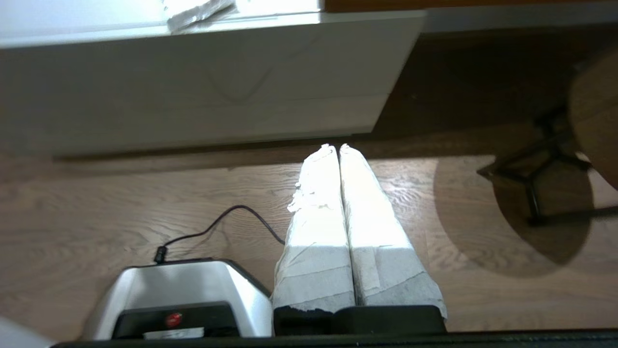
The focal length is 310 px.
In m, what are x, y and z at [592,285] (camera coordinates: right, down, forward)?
(0.841, 0.331, 0.920)

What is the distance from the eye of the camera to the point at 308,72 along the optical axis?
0.600m

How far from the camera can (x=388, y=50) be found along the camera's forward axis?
54.6 centimetres

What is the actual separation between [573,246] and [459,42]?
0.761 metres

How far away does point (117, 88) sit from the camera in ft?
2.023

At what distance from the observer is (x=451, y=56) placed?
1091 mm

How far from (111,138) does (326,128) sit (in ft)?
1.987

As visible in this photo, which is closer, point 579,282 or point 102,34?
point 102,34

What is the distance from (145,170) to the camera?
40.42 inches

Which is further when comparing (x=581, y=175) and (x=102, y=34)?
(x=581, y=175)

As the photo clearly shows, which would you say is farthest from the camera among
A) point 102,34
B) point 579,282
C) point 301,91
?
point 579,282

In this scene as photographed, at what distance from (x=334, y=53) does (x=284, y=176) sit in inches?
20.74

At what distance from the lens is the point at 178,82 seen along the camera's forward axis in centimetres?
60.4

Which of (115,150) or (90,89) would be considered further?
(115,150)

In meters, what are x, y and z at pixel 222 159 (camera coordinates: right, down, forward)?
(-0.293, -0.049, 1.027)

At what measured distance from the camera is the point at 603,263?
3.073 feet

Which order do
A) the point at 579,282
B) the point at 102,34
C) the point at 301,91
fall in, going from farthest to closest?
the point at 579,282, the point at 301,91, the point at 102,34

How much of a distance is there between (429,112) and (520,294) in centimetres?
62.1

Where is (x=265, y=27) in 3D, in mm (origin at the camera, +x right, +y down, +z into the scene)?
(-69, -222, 469)

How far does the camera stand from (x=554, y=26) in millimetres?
1076

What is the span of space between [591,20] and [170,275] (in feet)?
5.078

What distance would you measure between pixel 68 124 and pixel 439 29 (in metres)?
1.136

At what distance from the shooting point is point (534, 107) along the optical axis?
1045 mm
